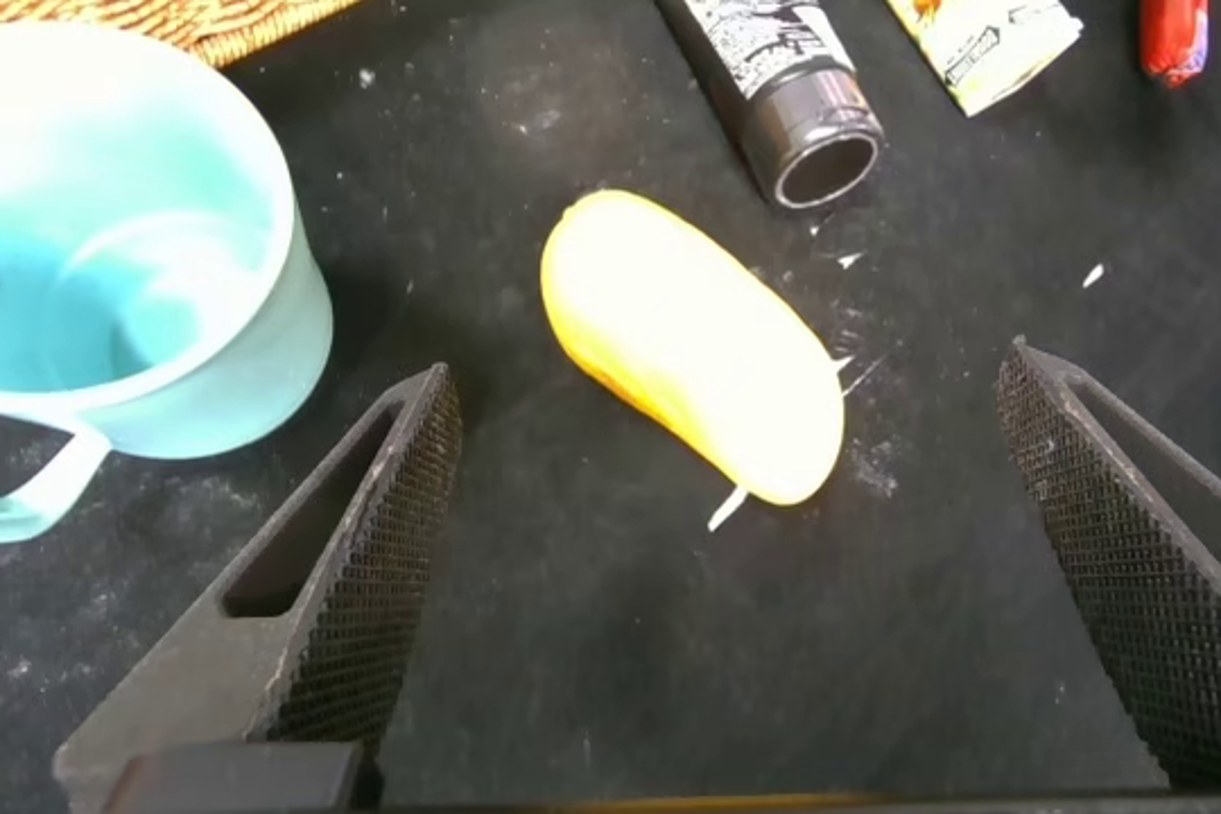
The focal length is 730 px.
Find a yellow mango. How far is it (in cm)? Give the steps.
Pixel: (674, 328)
Edge pixels: (552, 234), (839, 446)
Size in pixels = sqrt((839 - 552)**2 + (446 - 234)**2) = 357 px
True size ~ 11.5 cm
Distance = focal length * true size / size in pixels = 730 * 11.5 / 357 = 23.5 cm
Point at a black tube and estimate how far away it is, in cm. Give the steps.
Pixel: (760, 44)
Edge pixels: (717, 114), (841, 48)
Size in pixels = sqrt((841 - 717)**2 + (114 - 48)**2) = 140 px
True size ~ 5.1 cm
Distance = focal length * true size / size in pixels = 730 * 5.1 / 140 = 26.6 cm
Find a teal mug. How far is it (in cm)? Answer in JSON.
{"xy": [148, 304], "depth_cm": 22.1}
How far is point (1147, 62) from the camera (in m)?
0.369
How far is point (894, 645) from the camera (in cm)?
26.5
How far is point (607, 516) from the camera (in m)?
0.247
